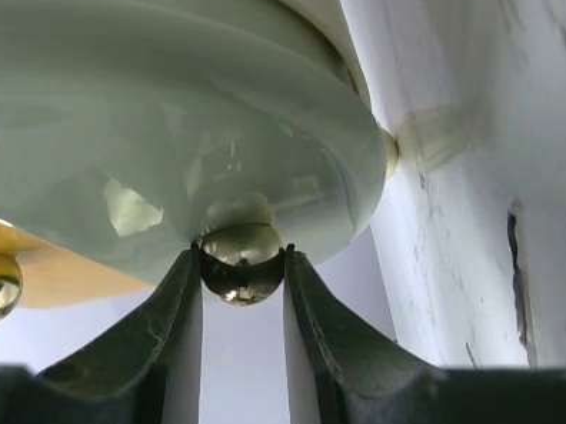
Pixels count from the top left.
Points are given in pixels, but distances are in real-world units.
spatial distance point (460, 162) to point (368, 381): 3.2 in.
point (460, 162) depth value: 5.4 in.
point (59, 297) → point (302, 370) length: 5.6 in.
